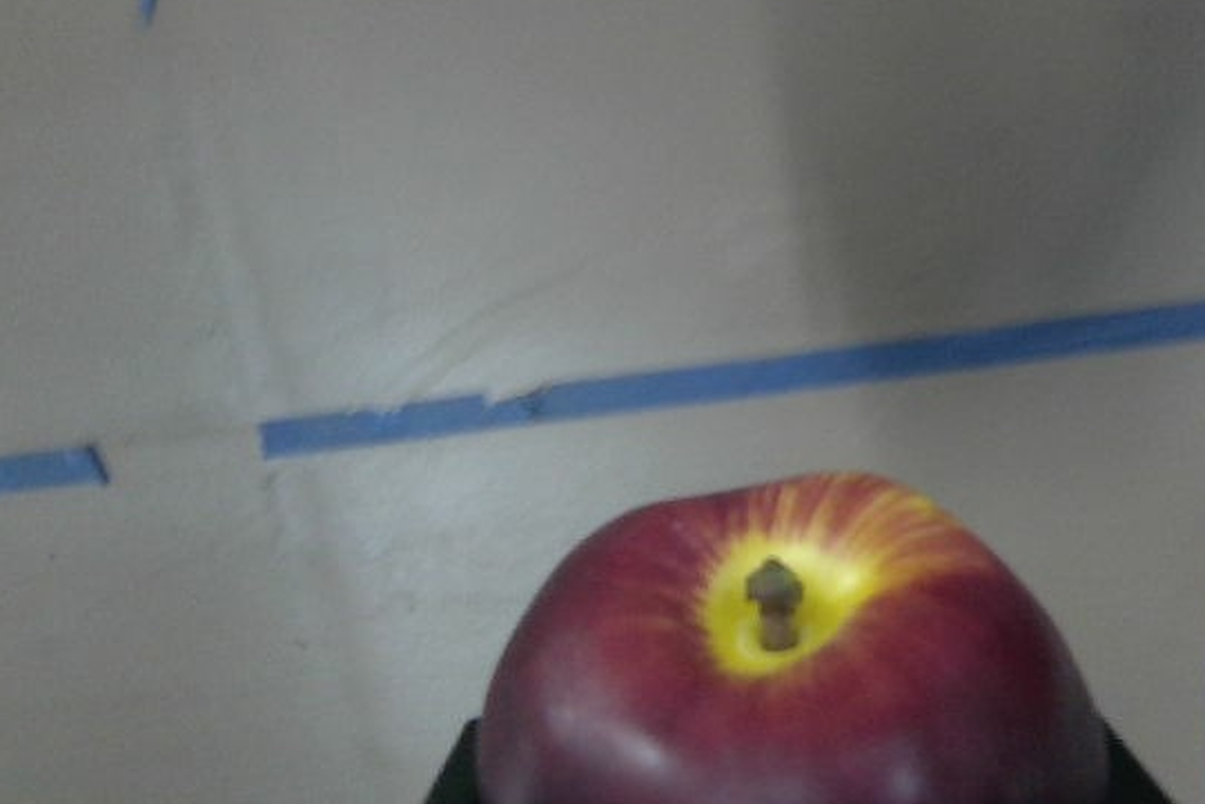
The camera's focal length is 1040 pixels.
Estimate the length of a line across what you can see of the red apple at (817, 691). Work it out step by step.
Real span ≈ 8.1 cm
Opposite edges: (491, 691), (1085, 691)
Span in the image = 1085 - 491 = 594 px
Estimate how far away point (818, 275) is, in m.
0.246
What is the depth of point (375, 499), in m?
0.267
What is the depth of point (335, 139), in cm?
23.9
